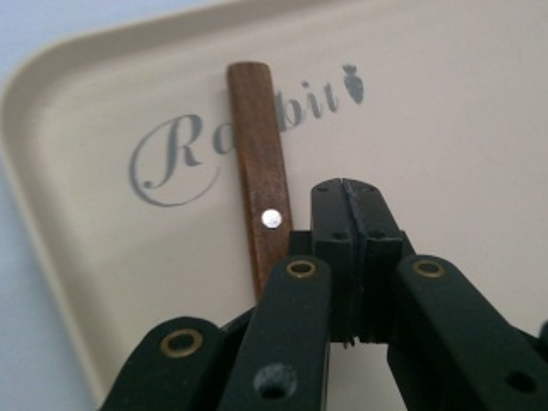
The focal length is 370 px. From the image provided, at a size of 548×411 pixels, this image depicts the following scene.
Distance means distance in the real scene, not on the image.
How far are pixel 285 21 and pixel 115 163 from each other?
9.5 centimetres

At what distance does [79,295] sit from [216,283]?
0.038 meters

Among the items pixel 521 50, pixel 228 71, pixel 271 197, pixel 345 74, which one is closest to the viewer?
pixel 271 197

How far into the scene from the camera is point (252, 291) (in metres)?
0.117

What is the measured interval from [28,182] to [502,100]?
19.2cm

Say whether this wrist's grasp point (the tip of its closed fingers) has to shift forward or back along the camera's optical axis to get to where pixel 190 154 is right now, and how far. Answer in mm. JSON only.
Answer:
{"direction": "forward", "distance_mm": 22}

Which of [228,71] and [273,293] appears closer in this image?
[273,293]

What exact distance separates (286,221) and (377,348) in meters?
0.051

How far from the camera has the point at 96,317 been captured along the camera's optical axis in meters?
0.110

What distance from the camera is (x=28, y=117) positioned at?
0.409ft

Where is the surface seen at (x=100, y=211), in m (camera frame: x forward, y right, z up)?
(0.121, -0.054, -0.002)

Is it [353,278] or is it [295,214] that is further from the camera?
[295,214]

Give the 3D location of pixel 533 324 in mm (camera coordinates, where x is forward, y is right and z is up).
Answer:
(128, 95, -44)

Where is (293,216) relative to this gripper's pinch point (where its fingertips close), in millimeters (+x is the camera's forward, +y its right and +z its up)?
(5, -12, -1)

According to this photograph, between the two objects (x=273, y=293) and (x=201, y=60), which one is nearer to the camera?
(x=273, y=293)

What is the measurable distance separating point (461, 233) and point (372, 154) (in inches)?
1.80

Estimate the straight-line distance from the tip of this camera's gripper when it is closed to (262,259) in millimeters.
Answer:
26

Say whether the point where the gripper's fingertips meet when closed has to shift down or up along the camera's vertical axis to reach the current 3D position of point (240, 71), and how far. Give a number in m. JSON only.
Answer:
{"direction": "up", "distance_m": 0.048}

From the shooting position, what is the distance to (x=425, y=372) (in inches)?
2.51

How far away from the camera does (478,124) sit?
0.521 feet

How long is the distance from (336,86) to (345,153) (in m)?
0.032

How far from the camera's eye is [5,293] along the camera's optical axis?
0.363ft

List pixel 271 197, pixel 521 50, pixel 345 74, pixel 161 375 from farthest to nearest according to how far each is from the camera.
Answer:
1. pixel 521 50
2. pixel 345 74
3. pixel 271 197
4. pixel 161 375

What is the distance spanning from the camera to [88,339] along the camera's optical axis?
10.7 cm

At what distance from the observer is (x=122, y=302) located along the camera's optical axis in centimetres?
11.3

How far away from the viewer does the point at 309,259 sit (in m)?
0.077

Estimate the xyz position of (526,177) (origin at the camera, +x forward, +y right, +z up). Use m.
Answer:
(0.152, 0.109, 0.012)
